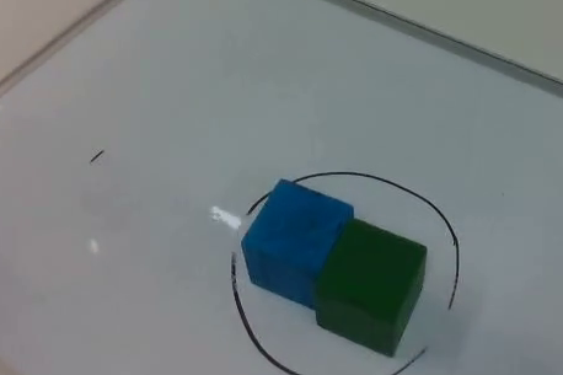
Jaw opening for the blue cube at (299, 224)? (Unit: centimetres)
5 centimetres
What does the blue cube at (299, 224) measure lengthwise? (Unit: centimetres)
7 centimetres
